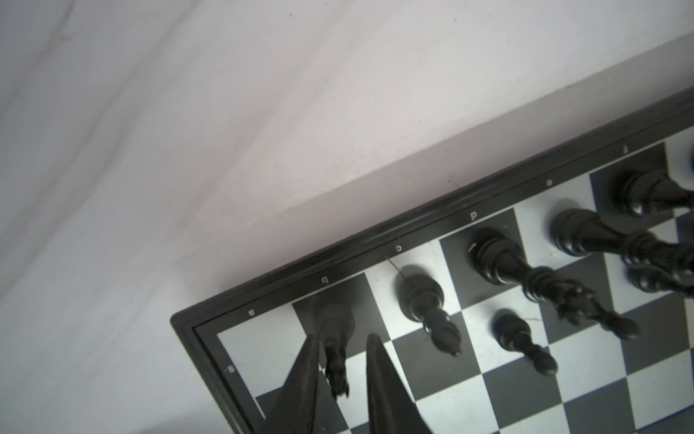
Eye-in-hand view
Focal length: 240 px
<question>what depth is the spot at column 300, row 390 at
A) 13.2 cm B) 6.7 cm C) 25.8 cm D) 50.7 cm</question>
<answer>B) 6.7 cm</answer>
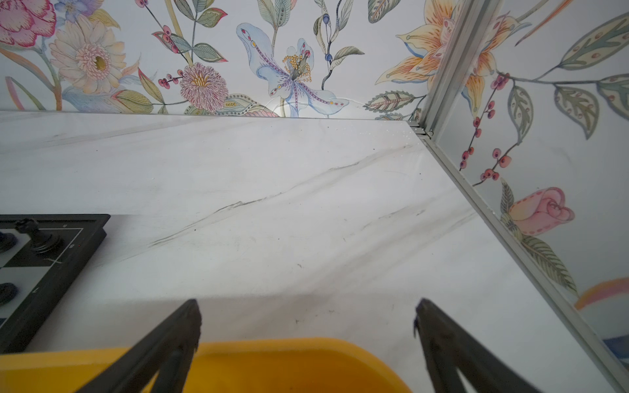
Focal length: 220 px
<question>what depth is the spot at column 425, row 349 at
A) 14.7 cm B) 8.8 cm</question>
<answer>B) 8.8 cm</answer>
